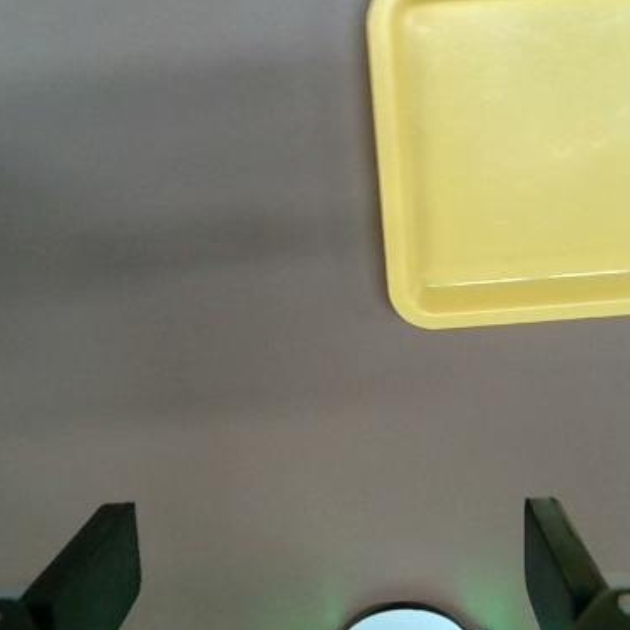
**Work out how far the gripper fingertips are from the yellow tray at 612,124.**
40.7 centimeters.

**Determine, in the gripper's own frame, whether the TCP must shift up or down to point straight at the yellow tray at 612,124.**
Up.

